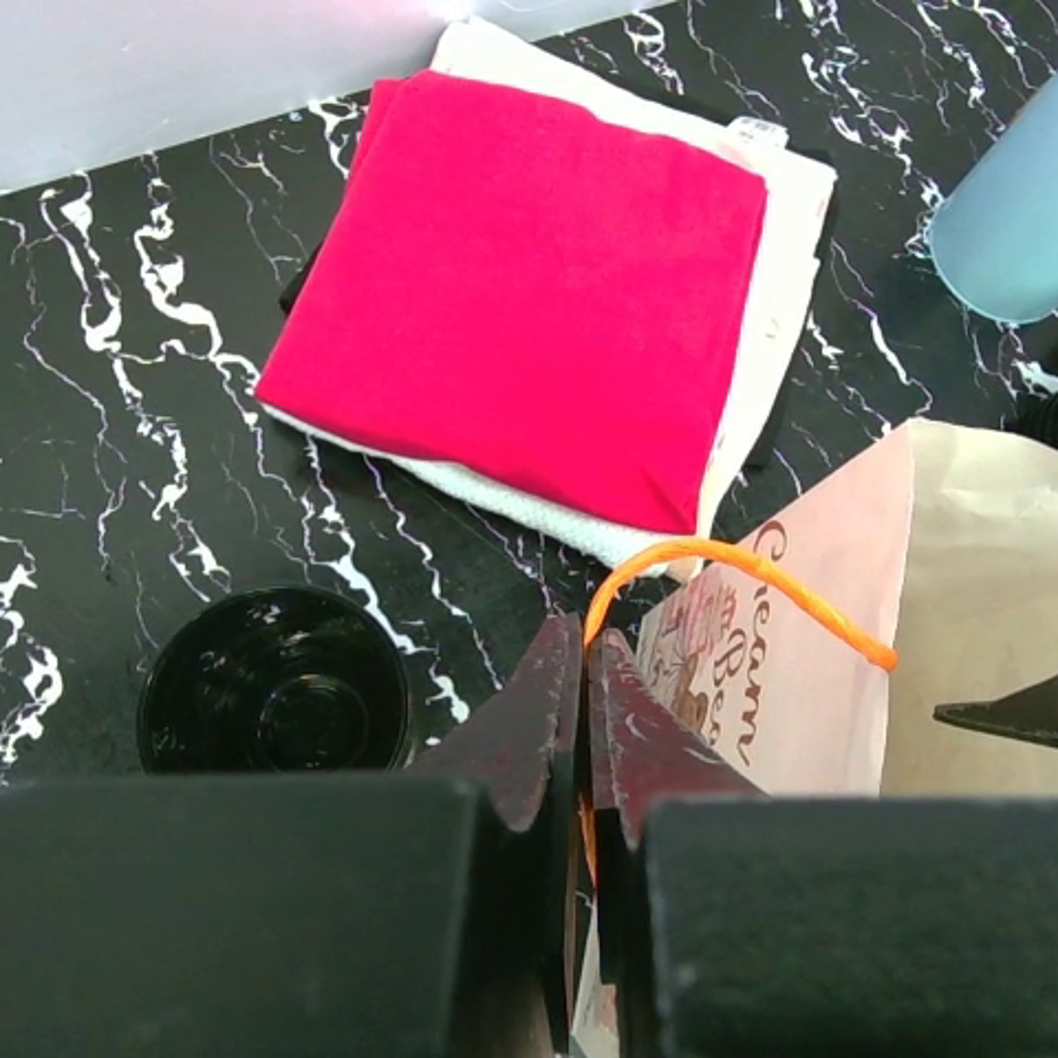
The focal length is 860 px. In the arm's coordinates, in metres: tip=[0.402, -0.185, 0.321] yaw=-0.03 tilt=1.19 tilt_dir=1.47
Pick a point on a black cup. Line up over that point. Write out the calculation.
Black cup: at (274, 686)
Where the gripper would land: (485, 759)
Gap right in the picture ≈ -0.096 m
Gap up in the picture ≈ 0.024 m
Picture right, in the arm's axes = (cos(yaw), sin(yaw)) = (cos(-0.03), sin(-0.03)) = (1.000, -0.030)
Picture up, in the arm's axes = (-sin(yaw), cos(yaw)) = (0.030, 1.000)
Move = gap right × picture right + gap up × picture up = -0.096 × (1.000, -0.030) + 0.024 × (0.030, 1.000) = (-0.095, 0.027) m
Goal = tip + move = (0.402, -0.185) + (-0.095, 0.027) = (0.307, -0.158) m
Distance to move = √((-0.095)² + 0.027²) = 0.099 m
Lined up before the move (within 0.02 m)? 0.099 ≥ 0.02, so no
